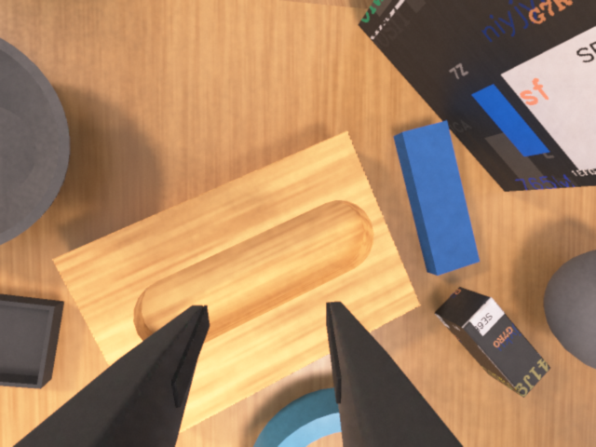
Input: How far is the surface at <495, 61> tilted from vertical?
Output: 0°.
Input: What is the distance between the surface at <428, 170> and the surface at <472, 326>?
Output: 8.2 centimeters.
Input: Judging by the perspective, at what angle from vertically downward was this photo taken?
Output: 10°.
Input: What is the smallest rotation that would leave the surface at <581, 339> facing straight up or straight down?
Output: 78°.
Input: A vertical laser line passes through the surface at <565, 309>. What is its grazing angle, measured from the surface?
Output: 0°.
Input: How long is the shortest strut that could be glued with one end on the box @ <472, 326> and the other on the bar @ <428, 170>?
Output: 1.4 centimeters.
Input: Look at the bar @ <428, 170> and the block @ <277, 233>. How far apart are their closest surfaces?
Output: 2.0 centimeters.
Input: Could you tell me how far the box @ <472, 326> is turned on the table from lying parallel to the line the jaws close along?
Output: 49°.
